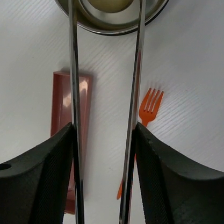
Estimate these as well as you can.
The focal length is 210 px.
- the steel tin @ (x=112, y=26) along-axis offset from the gripper tips: 141 millimetres
- the steel tin @ (x=112, y=26) sideways distance from gripper: right 8 millimetres
